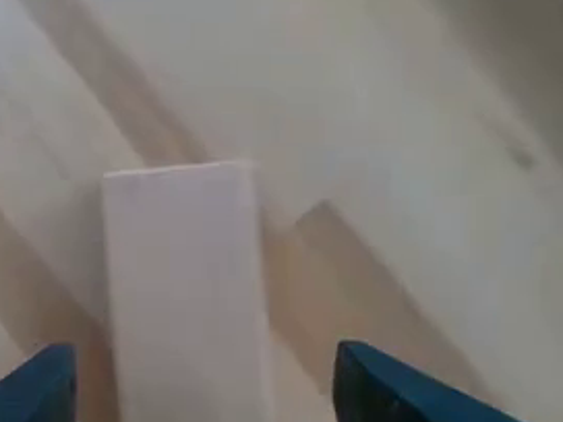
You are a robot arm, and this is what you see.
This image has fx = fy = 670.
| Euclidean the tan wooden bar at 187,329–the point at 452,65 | 3.2 inches |
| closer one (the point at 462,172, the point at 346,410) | the point at 346,410 |
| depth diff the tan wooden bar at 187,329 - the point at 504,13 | -0.8 inches |
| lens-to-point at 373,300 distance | 5.8 inches |
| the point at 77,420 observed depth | 5.2 inches |
